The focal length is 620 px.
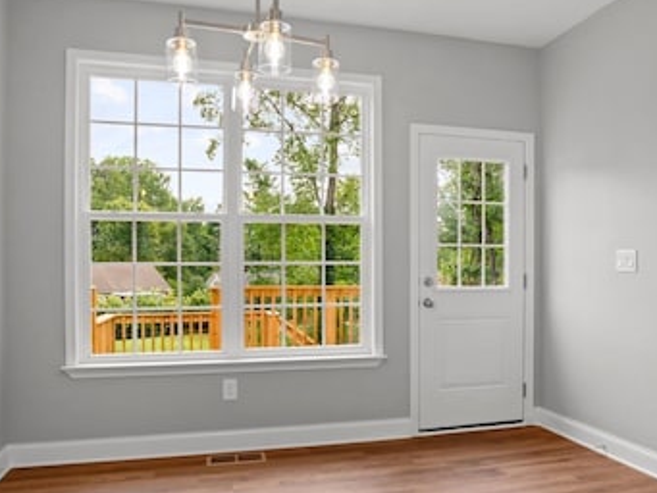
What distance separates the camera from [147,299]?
388cm

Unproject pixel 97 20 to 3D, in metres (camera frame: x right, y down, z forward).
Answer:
(-1.30, -1.29, 3.84)

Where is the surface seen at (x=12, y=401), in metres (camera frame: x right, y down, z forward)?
(-1.73, 0.87, 3.67)

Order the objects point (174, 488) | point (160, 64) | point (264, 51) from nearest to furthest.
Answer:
1. point (264, 51)
2. point (174, 488)
3. point (160, 64)

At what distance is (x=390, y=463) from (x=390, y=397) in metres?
0.61

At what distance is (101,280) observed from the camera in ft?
12.6

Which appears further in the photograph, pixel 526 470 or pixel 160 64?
pixel 160 64

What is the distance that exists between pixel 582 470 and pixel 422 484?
35.7 inches

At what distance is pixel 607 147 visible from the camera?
11.9 ft

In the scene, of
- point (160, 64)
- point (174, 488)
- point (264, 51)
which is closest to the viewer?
point (264, 51)

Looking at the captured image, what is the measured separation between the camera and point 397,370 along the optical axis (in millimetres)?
4059

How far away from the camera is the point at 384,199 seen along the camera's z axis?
4.09 m

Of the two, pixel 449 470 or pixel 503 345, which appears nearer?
pixel 449 470

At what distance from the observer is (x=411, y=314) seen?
4.10m

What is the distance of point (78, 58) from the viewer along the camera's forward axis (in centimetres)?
381

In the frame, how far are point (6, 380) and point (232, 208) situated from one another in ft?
5.12

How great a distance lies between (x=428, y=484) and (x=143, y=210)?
7.51 ft

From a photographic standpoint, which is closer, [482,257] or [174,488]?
[174,488]

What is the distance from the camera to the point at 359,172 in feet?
13.6

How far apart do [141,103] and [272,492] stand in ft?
7.82

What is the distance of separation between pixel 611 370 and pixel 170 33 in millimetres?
3299

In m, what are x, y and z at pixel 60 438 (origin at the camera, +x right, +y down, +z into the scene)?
(-1.50, 1.10, 3.70)

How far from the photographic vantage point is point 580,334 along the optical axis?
382cm
